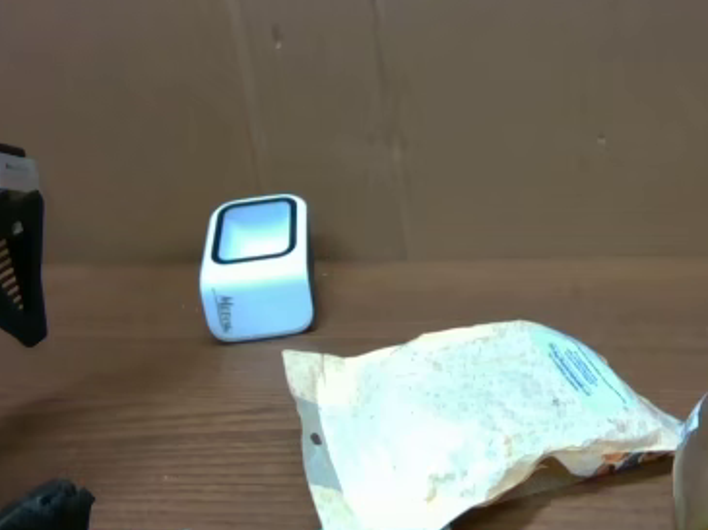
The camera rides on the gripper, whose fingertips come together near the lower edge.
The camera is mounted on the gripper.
The gap between the jaw tips and the packet at [441, 414] is about 246 millimetres.
